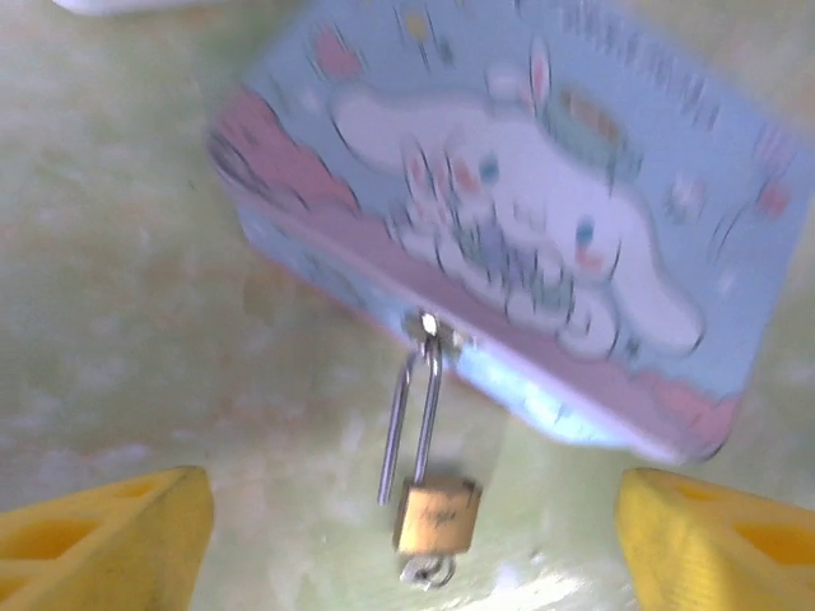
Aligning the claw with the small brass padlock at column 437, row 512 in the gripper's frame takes 0.3 in right and 3.2 in down.
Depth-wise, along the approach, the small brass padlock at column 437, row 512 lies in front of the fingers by 2.1 in.
